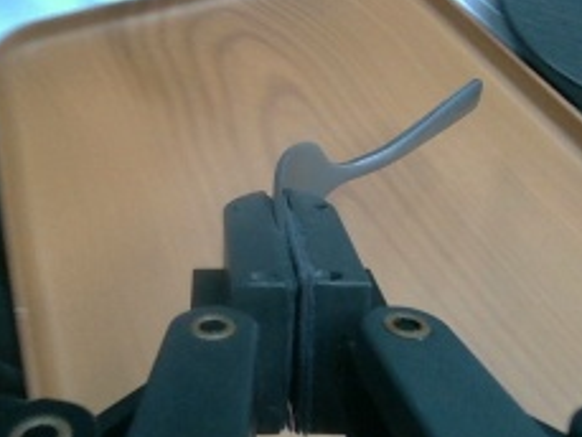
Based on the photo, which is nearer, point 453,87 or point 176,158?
point 176,158

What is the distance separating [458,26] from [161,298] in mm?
229

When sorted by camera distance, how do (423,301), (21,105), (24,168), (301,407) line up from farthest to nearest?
1. (21,105)
2. (24,168)
3. (423,301)
4. (301,407)

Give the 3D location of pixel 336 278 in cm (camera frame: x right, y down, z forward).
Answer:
(0.7, 0.9, 8.4)

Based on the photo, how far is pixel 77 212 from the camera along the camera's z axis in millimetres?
240

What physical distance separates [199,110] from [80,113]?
63mm

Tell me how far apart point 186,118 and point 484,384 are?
0.238 m

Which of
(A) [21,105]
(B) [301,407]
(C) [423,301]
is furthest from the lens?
(A) [21,105]

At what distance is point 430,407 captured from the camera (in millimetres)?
60

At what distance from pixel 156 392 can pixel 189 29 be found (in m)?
0.299

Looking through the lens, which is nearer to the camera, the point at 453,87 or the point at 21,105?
the point at 21,105

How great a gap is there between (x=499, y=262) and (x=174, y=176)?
14.5 cm

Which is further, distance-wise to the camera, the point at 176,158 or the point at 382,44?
the point at 382,44

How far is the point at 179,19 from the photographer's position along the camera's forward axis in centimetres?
32.9

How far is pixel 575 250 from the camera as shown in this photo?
0.241 m

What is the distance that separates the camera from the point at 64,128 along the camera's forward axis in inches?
10.65

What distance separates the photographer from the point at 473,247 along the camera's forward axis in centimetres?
24.1

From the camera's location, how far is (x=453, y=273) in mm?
232

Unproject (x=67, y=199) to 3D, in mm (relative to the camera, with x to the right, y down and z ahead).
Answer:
(-103, -9, 244)

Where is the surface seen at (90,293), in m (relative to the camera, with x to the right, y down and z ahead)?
(-0.082, 0.031, 0.217)

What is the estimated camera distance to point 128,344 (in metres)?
0.206

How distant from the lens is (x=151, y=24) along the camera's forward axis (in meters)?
0.325

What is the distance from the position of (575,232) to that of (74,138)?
23.2 cm
